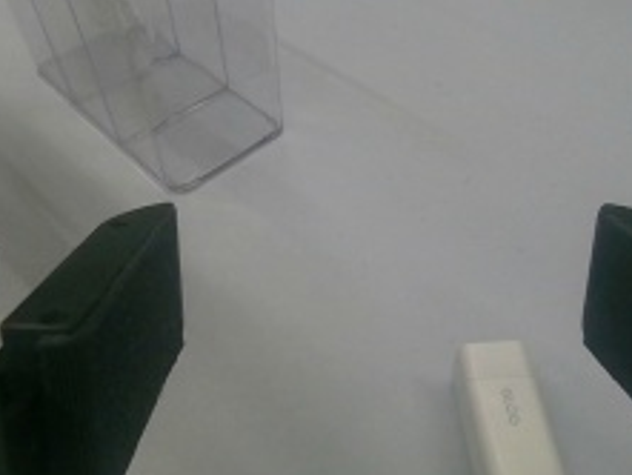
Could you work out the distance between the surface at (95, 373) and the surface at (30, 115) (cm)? approx 25.4 cm
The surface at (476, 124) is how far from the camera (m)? About 0.274 m.
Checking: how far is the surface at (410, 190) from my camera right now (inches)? That's 9.8 in.
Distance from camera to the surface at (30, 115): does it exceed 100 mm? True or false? True
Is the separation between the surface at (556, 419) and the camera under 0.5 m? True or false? True
